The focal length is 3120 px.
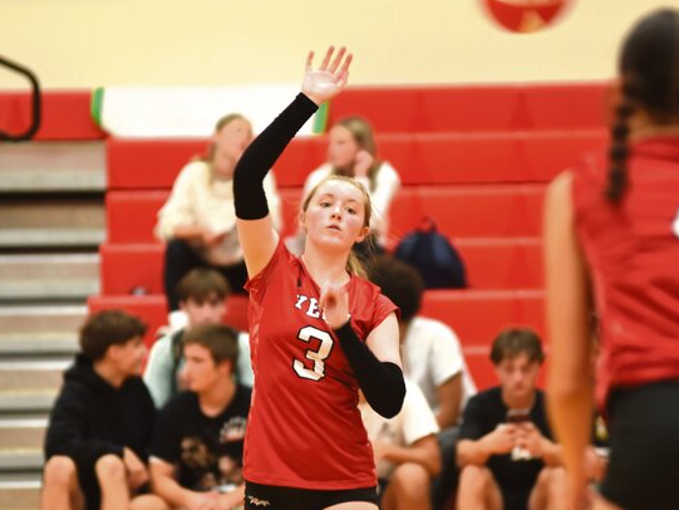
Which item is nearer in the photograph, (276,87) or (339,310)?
(339,310)

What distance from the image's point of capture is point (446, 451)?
1247 cm

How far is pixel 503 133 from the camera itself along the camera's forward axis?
58.0 feet

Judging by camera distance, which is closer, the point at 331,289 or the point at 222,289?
the point at 331,289

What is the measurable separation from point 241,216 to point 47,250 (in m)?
9.27

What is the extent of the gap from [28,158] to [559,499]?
6.93 metres

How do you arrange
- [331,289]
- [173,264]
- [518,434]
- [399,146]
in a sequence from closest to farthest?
[331,289], [518,434], [173,264], [399,146]

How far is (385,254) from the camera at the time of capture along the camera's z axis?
14016mm

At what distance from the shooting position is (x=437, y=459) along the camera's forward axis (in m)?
12.0

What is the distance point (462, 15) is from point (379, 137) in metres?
2.67

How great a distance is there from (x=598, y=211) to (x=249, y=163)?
251cm

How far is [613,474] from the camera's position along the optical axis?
5.11 meters

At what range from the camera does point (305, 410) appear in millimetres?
7896

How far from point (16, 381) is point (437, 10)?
567 centimetres

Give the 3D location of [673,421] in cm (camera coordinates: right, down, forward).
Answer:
(53, 27, 499)

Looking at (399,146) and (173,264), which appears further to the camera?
(399,146)

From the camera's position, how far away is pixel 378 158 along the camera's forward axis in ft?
49.8

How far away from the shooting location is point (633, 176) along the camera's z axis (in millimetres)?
5239

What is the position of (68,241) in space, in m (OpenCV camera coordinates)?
(-1.48, -0.07, 17.02)

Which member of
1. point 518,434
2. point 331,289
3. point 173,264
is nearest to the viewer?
point 331,289

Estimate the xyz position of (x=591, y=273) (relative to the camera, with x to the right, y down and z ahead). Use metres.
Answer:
(0.43, 0.03, 5.33)

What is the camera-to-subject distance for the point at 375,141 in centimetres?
1635
